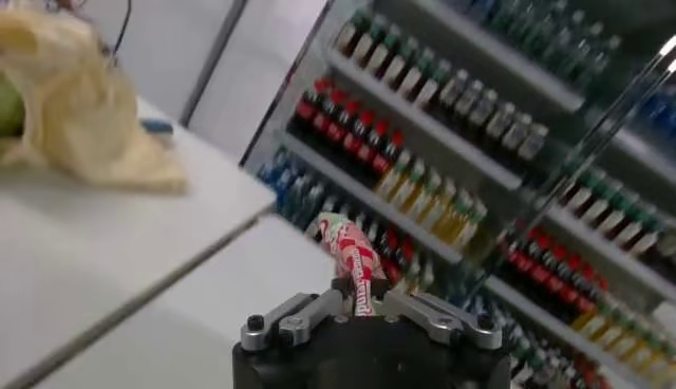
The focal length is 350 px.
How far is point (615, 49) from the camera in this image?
1.210 meters

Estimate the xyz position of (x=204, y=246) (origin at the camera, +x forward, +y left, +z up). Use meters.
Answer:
(0.429, 0.165, -0.058)

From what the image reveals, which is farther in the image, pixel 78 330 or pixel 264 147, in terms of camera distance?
pixel 264 147

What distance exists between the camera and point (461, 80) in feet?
4.152

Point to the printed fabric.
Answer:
(352,259)

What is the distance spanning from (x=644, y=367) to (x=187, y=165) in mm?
1799

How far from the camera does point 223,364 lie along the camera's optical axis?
0.314 m

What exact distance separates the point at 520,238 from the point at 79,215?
1230mm

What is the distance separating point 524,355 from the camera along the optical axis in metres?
1.422

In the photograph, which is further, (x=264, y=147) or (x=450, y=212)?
(x=264, y=147)

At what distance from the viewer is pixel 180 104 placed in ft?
6.869

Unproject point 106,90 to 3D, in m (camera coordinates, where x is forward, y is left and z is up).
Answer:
(0.406, 0.273, 0.129)

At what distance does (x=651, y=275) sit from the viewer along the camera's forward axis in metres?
1.260

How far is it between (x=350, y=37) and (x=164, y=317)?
1222 millimetres

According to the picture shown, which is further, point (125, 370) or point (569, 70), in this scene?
point (569, 70)

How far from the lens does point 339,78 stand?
5.295 ft

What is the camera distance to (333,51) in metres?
1.292

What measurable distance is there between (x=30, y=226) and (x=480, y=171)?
1.599 metres
